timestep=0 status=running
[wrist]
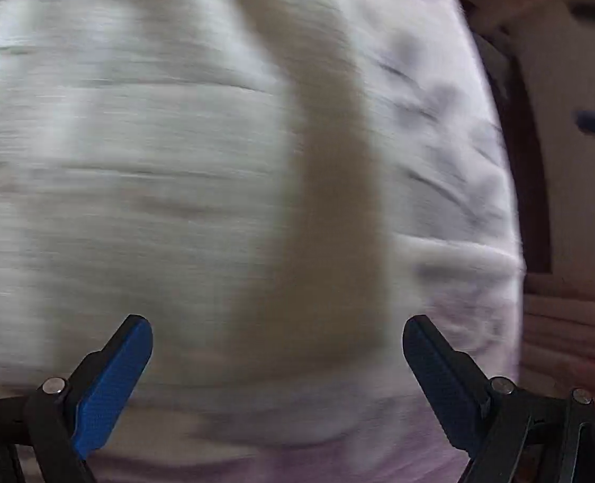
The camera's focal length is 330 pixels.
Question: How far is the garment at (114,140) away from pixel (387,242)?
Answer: 15.7 centimetres

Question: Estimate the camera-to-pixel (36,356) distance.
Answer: 11.9 centimetres

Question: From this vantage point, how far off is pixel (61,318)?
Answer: 12.6 centimetres

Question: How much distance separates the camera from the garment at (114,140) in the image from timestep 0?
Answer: 13.4 centimetres

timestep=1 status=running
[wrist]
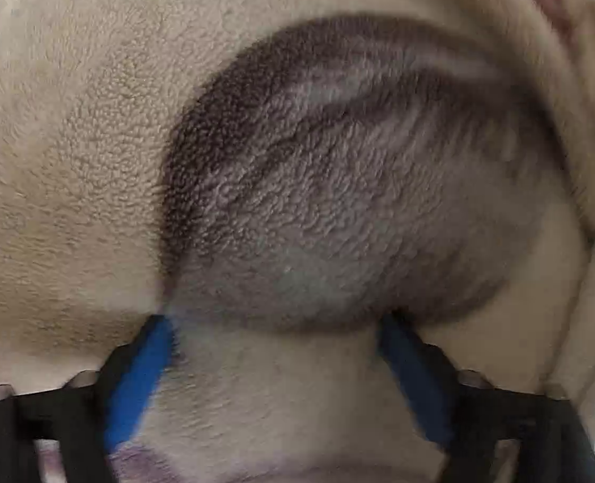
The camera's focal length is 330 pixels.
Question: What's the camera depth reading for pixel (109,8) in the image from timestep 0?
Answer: 13.5 centimetres

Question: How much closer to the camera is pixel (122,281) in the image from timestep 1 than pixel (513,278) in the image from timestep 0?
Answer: 13.1 centimetres

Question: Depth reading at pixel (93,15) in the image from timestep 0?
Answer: 13.1 centimetres

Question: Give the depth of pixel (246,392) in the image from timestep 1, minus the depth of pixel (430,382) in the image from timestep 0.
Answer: 2.0 centimetres

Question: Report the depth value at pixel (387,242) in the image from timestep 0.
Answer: 18.2 centimetres

